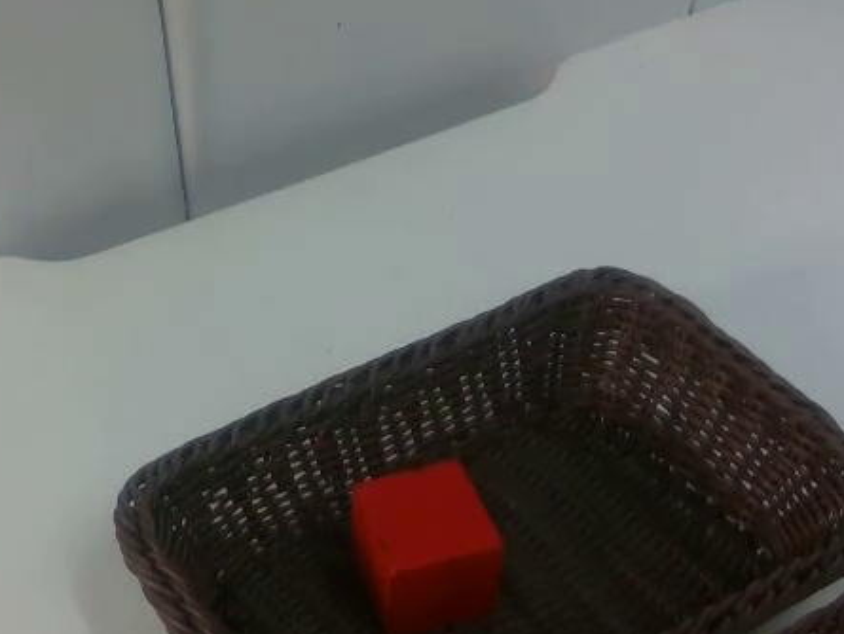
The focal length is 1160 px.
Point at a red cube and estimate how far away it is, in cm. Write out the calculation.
Location: (429, 543)
Opposite edges: (408, 470), (451, 624)
Apparent size = √((451 − 408)² + (624 − 470)²) = 160 px
Actual size ≈ 6.9 cm
Depth = focal length × actual size ÷ apparent size = 1160 × 6.9 ÷ 160 = 50.0 cm
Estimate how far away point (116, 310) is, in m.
0.67
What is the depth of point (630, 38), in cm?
83.8
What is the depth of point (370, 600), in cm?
51.1
